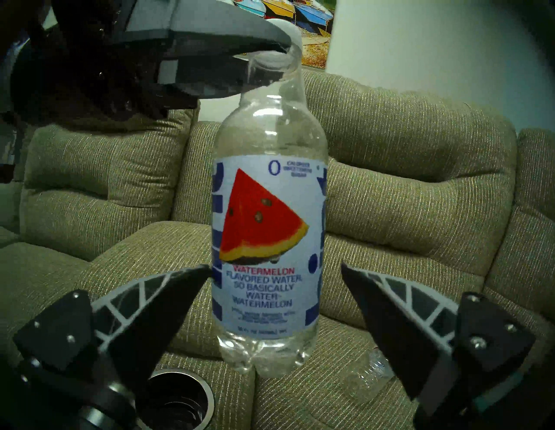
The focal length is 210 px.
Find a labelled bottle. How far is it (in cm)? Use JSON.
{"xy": [270, 147], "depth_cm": 8.8}
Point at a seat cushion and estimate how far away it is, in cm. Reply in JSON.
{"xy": [232, 387], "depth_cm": 25.5}
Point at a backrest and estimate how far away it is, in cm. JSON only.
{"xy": [95, 187], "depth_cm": 56.3}
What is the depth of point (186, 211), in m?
0.669
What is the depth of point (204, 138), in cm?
68.3
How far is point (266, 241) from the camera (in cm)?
8.8
